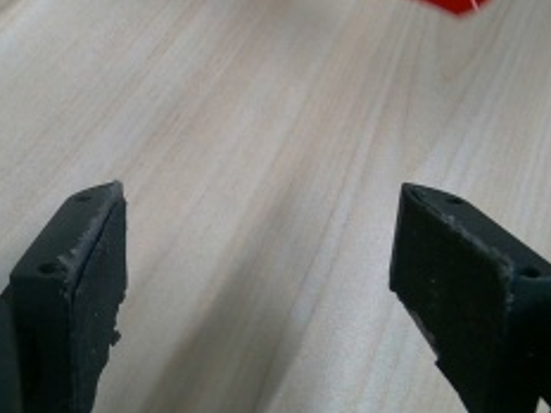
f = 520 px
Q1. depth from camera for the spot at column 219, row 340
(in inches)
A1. Close to 4.8 inches.

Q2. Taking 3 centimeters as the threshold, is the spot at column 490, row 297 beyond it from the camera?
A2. yep

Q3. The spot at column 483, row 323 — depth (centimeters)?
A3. Maybe 7.5 centimeters.

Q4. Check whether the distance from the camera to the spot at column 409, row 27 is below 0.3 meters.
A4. yep

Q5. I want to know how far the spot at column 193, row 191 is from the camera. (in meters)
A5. It's 0.134 meters away.

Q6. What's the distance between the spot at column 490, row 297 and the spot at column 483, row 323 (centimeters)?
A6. Somewhere around 0.4 centimeters.

